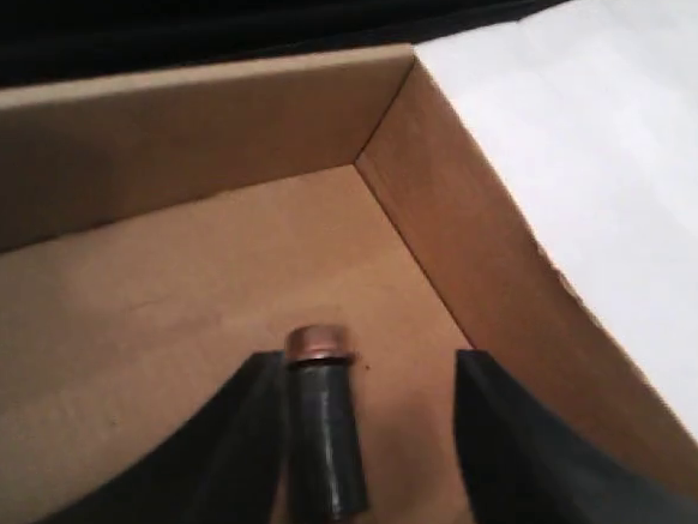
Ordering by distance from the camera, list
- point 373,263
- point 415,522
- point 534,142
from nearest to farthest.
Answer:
1. point 415,522
2. point 373,263
3. point 534,142

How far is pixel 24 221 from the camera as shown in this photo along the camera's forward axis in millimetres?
151

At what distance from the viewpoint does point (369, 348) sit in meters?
0.186

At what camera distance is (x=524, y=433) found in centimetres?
8.5

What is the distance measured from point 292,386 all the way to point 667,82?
0.357m

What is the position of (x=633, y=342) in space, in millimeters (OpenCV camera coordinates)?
(119, 34, 249)

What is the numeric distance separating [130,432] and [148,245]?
52 mm

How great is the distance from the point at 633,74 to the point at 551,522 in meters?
0.373

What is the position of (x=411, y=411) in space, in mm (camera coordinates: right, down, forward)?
(19, 45, 181)

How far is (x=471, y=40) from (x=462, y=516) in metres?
0.238

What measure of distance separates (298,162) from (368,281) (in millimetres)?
46

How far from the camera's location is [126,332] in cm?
16.3

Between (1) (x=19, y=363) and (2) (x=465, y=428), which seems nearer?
(2) (x=465, y=428)

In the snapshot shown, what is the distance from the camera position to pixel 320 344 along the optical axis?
15.5 cm

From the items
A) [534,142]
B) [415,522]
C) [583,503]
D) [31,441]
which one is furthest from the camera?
[534,142]

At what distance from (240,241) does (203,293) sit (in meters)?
0.021

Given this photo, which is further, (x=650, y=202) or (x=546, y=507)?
(x=650, y=202)

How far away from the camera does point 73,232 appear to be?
165 mm

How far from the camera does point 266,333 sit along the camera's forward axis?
0.178 metres

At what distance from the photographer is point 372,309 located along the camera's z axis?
0.634 feet

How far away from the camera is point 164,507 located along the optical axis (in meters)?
0.068

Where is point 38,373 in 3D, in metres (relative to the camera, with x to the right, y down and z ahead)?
(-0.076, 0.027, 0.150)
